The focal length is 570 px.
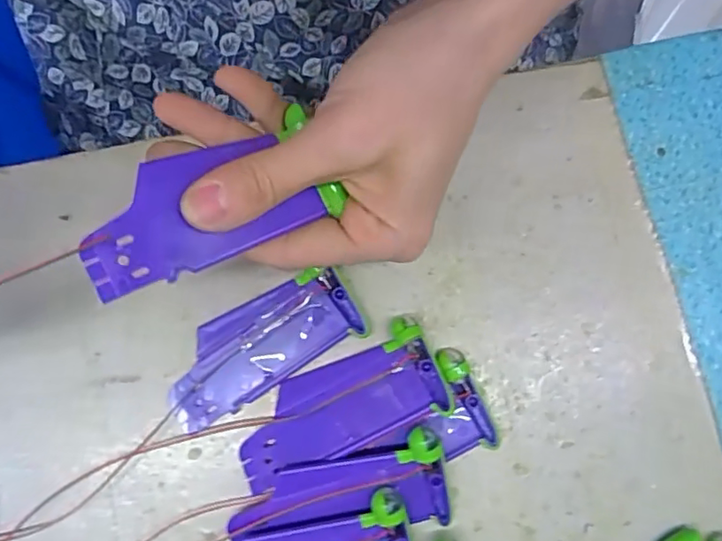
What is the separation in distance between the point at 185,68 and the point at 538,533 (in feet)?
1.092

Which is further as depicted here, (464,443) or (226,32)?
(226,32)

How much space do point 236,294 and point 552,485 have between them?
0.520 ft

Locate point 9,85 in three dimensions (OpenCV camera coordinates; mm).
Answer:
(-239, -126, 391)

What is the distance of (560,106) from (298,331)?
0.511 ft

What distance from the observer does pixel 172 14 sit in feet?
1.129

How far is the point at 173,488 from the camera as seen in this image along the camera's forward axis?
0.242 metres

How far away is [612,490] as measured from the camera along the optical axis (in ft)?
0.787

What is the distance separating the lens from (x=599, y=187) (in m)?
0.258

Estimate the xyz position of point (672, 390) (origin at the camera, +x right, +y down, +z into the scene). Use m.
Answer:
(0.134, 0.052, 0.247)

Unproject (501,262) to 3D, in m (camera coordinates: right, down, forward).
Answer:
(0.062, -0.003, 0.256)

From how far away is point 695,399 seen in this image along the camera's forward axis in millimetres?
246

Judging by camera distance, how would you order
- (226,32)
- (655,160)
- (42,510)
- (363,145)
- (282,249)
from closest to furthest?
(363,145)
(282,249)
(42,510)
(655,160)
(226,32)

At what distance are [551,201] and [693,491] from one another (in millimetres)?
136

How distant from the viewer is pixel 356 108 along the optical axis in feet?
0.579

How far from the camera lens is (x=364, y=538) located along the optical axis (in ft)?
0.751

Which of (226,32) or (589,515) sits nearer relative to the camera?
(589,515)

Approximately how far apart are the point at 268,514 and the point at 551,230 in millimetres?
171

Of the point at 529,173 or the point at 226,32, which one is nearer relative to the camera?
the point at 529,173

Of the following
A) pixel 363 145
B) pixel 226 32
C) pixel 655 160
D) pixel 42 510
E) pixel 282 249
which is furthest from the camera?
pixel 226 32

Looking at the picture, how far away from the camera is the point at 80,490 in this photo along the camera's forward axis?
0.780 ft

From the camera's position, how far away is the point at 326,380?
0.802 ft

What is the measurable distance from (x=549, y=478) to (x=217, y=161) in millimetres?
186
